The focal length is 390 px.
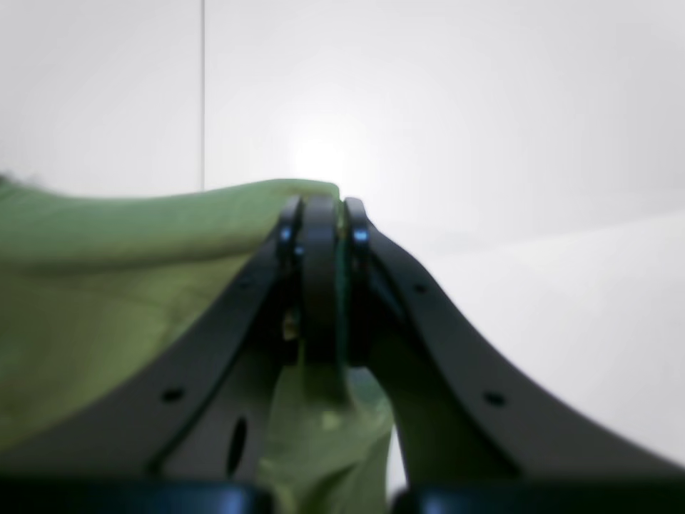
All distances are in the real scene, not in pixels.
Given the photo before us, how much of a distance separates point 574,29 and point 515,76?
3.9cm

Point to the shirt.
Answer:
(53, 300)

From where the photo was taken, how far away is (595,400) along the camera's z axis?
22.8 centimetres

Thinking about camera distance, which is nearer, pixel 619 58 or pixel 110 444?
pixel 110 444

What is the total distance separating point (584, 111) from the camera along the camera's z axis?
0.22m

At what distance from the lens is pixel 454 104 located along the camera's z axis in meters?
0.21

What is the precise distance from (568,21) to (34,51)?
0.942ft

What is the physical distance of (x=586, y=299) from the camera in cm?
22.6

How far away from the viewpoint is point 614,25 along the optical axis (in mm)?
211

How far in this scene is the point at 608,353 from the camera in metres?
0.23

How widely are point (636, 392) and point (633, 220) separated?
0.10 meters

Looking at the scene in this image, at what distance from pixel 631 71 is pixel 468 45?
3.52 inches

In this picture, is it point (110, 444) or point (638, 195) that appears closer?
point (110, 444)

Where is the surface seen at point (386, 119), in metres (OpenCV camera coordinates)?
(0.024, -0.075, 0.215)

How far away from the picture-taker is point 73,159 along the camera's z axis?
206 millimetres

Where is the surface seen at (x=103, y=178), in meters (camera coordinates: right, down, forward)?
(-0.129, -0.042, 0.207)

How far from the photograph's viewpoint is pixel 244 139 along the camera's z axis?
0.21 m
